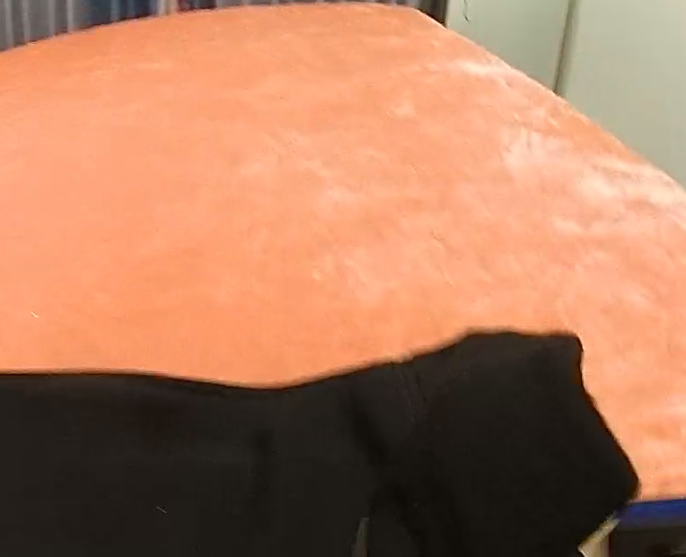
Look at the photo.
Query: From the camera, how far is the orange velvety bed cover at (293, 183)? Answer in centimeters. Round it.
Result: 51 centimeters.
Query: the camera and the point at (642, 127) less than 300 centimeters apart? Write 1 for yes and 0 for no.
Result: 1
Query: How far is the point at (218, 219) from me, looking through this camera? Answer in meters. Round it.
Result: The depth is 0.46 meters.
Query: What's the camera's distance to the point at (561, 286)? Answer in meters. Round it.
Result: 0.40 meters.
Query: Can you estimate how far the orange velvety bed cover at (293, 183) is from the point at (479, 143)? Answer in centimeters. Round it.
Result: roughly 24 centimeters
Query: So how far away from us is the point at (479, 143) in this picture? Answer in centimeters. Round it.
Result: It's about 62 centimeters away.
